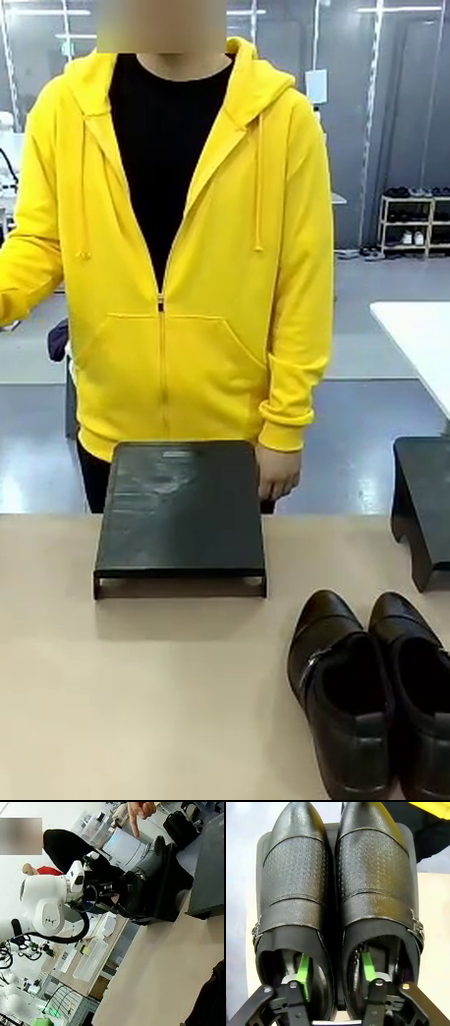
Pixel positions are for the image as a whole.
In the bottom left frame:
depth of pixel x=17, y=882
=> 4901 mm.
Need the closer of pixel x=176, y=1025 and pixel x=93, y=809 to the camera.
=> Pixel x=176, y=1025, I think.
Taking pixel x=206, y=893 as the reference, how far behind it is pixel x=190, y=934 in depth?
=> Looks like 128 mm.
the depth at pixel x=167, y=866?
=> Around 1062 mm.
